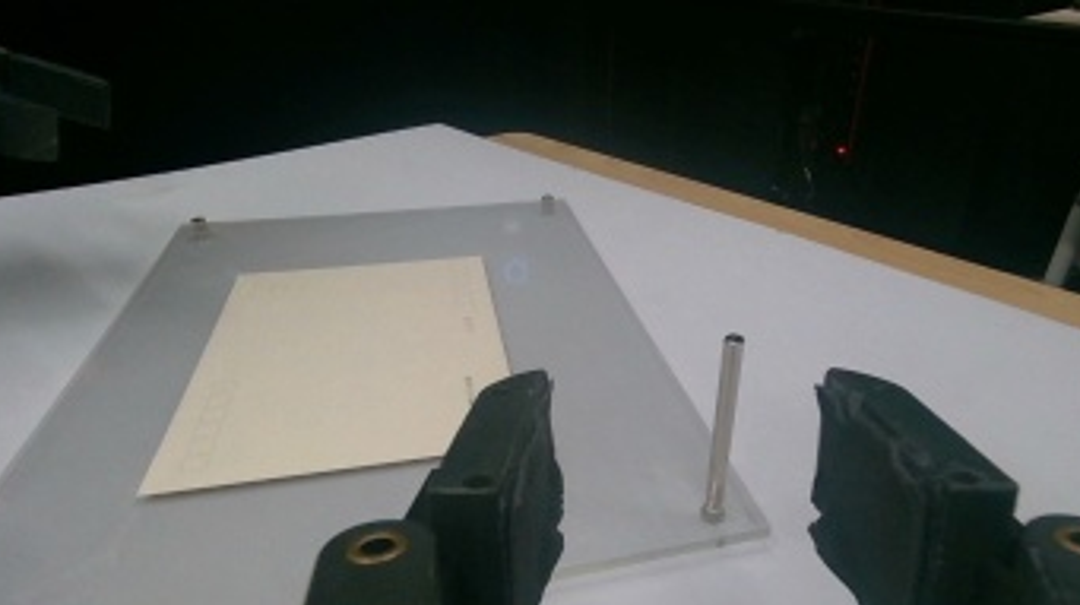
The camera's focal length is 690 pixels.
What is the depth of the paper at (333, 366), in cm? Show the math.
Actual span ~ 13.2 cm
Edges: (187, 386), (501, 345)
Span in pixels = sqrt((501 - 187)**2 + (386 - 345)**2) = 317 px
Depth = focal length * actual span / span in pixels = 690 * 13.2 / 317 = 28.7 cm
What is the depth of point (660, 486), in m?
0.248
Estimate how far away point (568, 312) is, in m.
0.355
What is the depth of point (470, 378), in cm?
30.0
